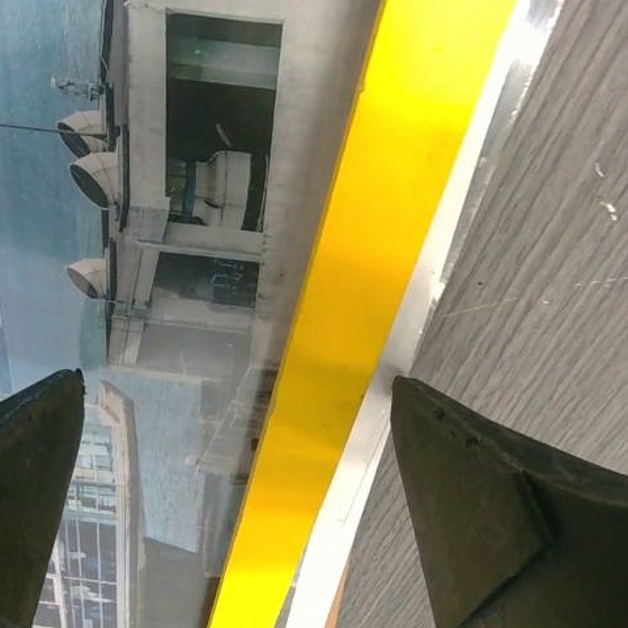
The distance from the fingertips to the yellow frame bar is nine centimetres.
